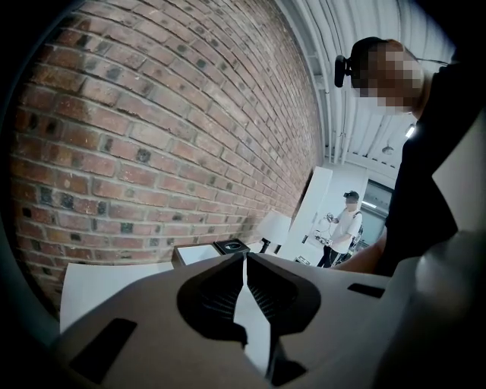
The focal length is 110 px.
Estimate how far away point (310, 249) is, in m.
1.435
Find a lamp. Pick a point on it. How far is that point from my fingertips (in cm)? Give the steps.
Where the fingertips would meet: pixel (250, 246), depth ≈ 11.0 cm
Lamp: pixel (274, 227), depth ≈ 66.1 cm
Ahead = object depth - fingertip depth = 66.1 - 11.0 = 55.1 cm
Right of the fingertips ≈ 18.4 cm
Down from the fingertips ≈ 14.8 cm
Distance = √(ahead² + right² + down²) = √(55.1² + 18.4² + 14.8²) = 59.9 cm
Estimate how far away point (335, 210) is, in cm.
210.4
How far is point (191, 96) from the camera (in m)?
0.282
